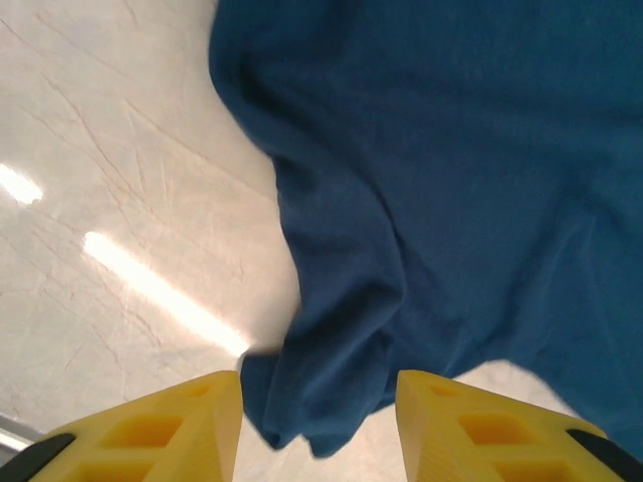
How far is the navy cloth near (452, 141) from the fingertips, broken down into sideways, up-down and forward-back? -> Should be 0.069 m right, 0.031 m up and 0.134 m forward.
